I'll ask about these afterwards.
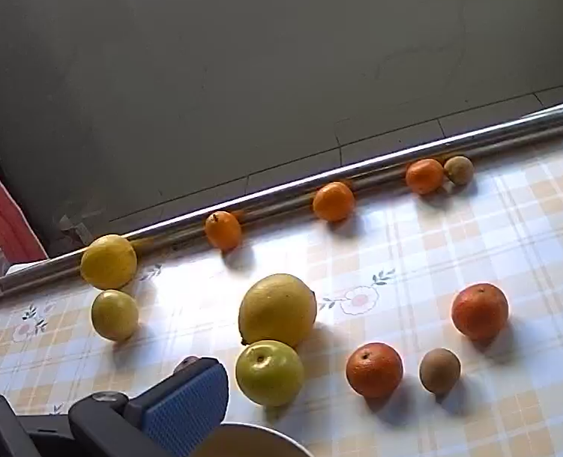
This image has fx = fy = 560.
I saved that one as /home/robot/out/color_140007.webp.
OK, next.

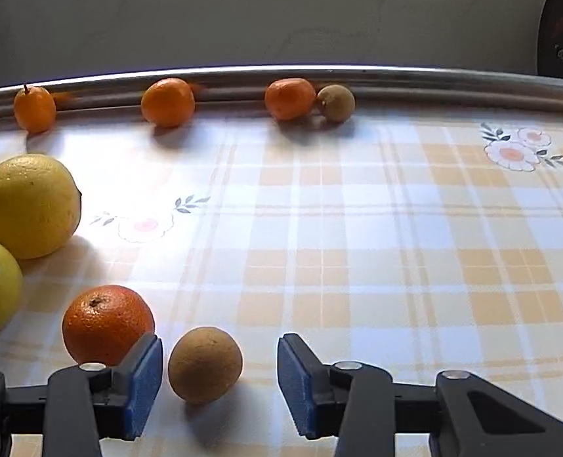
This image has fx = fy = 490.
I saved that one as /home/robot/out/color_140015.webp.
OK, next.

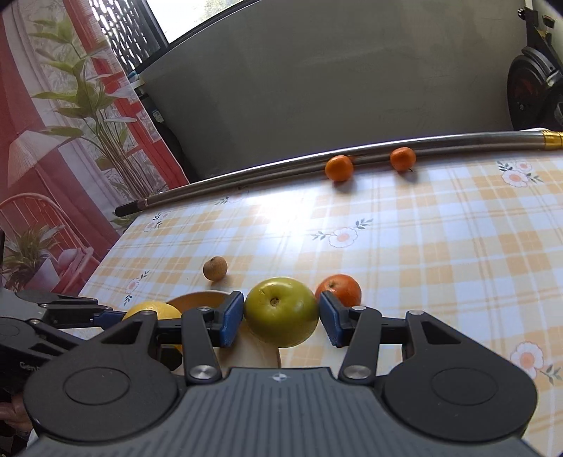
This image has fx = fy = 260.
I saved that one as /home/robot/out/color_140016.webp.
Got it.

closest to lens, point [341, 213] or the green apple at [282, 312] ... The green apple at [282, 312].
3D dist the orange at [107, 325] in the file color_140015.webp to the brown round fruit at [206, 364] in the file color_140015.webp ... 4 centimeters.
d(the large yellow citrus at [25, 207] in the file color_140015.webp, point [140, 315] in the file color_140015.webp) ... 9 centimeters.
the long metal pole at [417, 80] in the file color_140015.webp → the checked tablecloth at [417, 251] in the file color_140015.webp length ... 17 centimeters.
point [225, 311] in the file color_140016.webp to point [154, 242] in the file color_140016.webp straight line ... 38 centimeters.
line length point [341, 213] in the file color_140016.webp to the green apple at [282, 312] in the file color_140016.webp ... 20 centimeters.
